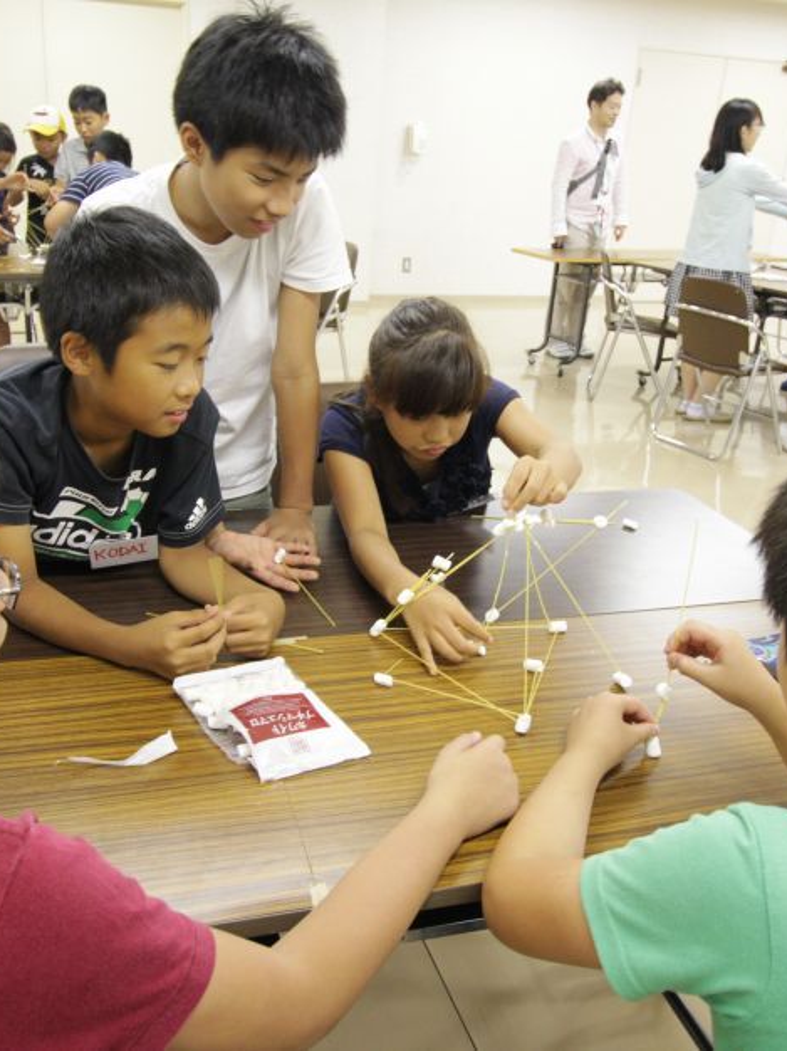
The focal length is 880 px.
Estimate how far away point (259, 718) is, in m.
1.147
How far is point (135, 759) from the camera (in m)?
1.079
